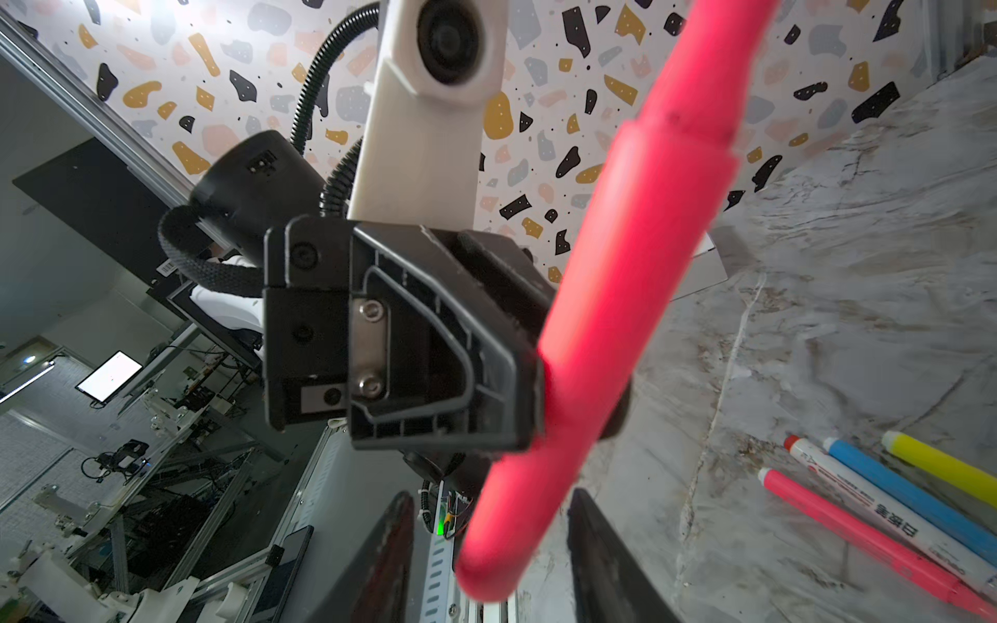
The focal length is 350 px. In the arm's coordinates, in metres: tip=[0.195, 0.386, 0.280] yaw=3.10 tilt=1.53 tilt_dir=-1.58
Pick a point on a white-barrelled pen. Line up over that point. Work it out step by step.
White-barrelled pen: at (863, 499)
Where the gripper would land: (493, 508)
Offset right in the picture ≈ 0.133 m
Offset up in the picture ≈ 0.087 m
Picture right, in the arm's axes = (cos(yaw), sin(yaw)) = (cos(3.10), sin(3.10)) = (-0.999, 0.042)
Picture up, in the arm's axes = (-sin(yaw), cos(yaw)) = (-0.042, -0.999)
Move = offset right * picture right + offset up * picture up = 0.133 * (-0.999, 0.042) + 0.087 * (-0.042, -0.999) = (-0.137, -0.081) m
New position = tip + move = (0.195, 0.386) + (-0.137, -0.081) = (0.058, 0.305) m
Distance to move = sqrt((-0.137)^2 + (-0.081)^2) = 0.159 m
Lined up already (within 0.02 m)? 0.159 >= 0.02, so no
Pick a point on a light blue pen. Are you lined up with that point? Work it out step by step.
Light blue pen: at (906, 491)
Where the gripper would land: (493, 508)
Offset right in the picture ≈ 0.155 m
Offset up in the picture ≈ 0.085 m
Picture right, in the arm's axes = (cos(yaw), sin(yaw)) = (cos(3.10), sin(3.10)) = (-0.999, 0.042)
Picture up, in the arm's axes = (-sin(yaw), cos(yaw)) = (-0.042, -0.999)
Move = offset right * picture right + offset up * picture up = 0.155 * (-0.999, 0.042) + 0.085 * (-0.042, -0.999) = (-0.158, -0.078) m
New position = tip + move = (0.195, 0.386) + (-0.158, -0.078) = (0.037, 0.308) m
Distance to move = sqrt((-0.158)^2 + (-0.078)^2) = 0.176 m
Lined up (within 0.02 m)? 0.176 >= 0.02, so no
